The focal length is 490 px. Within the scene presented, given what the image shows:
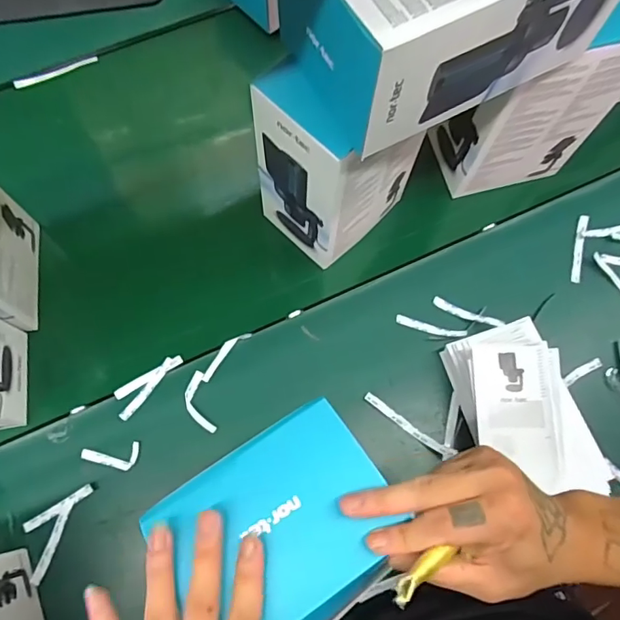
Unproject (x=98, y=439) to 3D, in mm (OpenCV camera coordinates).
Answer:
(-243, 148, 554)

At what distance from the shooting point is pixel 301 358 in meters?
0.60

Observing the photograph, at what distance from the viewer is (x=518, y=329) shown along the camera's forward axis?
56.3cm

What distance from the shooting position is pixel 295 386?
23.22 inches

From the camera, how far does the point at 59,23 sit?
765 mm

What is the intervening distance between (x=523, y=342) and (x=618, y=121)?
47.9cm

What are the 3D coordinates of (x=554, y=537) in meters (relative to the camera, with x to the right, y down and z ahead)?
(0.144, 0.135, 0.293)

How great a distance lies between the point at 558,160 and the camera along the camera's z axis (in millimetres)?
645

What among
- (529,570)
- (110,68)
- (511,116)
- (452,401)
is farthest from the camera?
(110,68)

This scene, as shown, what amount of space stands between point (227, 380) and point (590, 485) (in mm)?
398

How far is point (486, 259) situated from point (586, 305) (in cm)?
13.0

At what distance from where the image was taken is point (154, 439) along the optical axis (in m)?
0.56

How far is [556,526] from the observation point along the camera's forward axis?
297 millimetres

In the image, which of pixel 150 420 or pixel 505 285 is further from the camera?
pixel 505 285

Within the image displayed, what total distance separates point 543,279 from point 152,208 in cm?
128.0

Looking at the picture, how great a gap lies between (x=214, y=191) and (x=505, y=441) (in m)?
1.29

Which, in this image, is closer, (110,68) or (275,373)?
(275,373)

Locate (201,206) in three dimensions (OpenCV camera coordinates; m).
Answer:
(-0.353, -0.334, 1.597)

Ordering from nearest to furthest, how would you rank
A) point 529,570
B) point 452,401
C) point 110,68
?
point 529,570, point 452,401, point 110,68

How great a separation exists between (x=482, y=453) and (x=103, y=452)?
42.1 cm

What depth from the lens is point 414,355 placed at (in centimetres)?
60.0

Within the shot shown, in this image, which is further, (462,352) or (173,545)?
(462,352)

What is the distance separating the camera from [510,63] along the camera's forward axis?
39.8 centimetres
